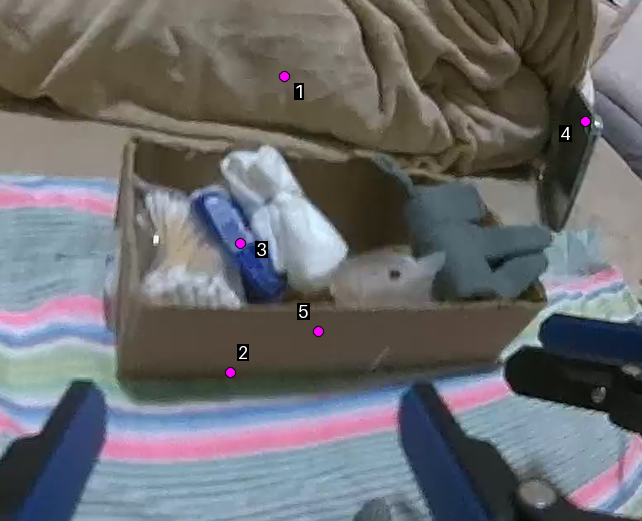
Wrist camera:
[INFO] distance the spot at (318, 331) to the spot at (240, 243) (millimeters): 63
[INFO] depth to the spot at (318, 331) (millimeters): 245
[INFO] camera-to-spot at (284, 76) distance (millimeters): 469
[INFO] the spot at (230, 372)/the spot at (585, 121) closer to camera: spot at (230, 372)
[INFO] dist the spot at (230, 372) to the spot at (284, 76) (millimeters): 316
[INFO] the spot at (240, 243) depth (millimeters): 264
